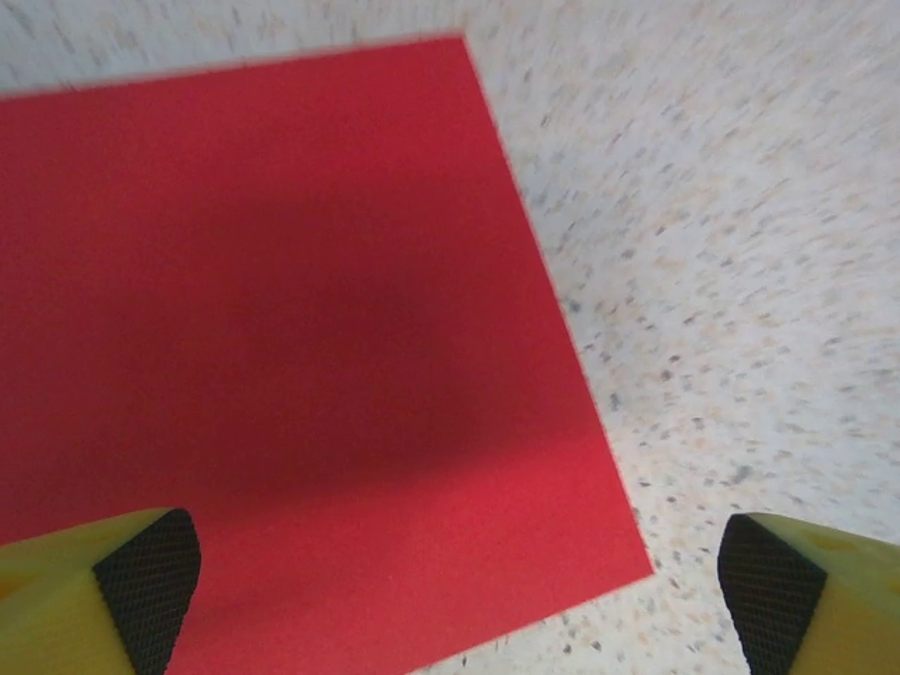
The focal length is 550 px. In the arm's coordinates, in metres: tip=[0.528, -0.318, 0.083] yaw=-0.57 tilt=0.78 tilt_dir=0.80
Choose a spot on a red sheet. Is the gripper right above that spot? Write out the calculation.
Red sheet: pixel (283, 326)
Where the gripper would land: (414, 522)
Error right in the image: about -0.040 m
Error up in the image: about 0.054 m
Image right, in the arm's axes = (cos(yaw), sin(yaw)) = (cos(-0.57), sin(-0.57)) = (0.842, -0.540)
Image up, in the arm's axes = (-sin(yaw), cos(yaw)) = (0.540, 0.842)
Move = error right * image right + error up * image up = -0.040 * (0.842, -0.540) + 0.054 * (0.540, 0.842) = (-0.005, 0.067) m
Goal = tip + move = (0.528, -0.318) + (-0.005, 0.067) = (0.523, -0.251) m
Length of the move = sqrt((-0.005)^2 + 0.067^2) = 0.067 m
Lined up (within 0.02 m)? 0.067 >= 0.02, so no
